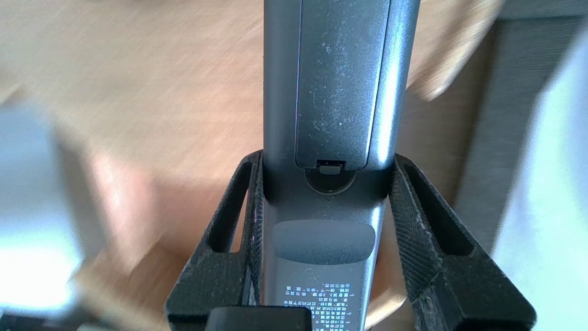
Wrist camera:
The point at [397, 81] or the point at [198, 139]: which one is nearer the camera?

The point at [397, 81].

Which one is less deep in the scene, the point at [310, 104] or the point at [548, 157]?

The point at [310, 104].

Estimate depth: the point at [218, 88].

Approximately 0.214 m.

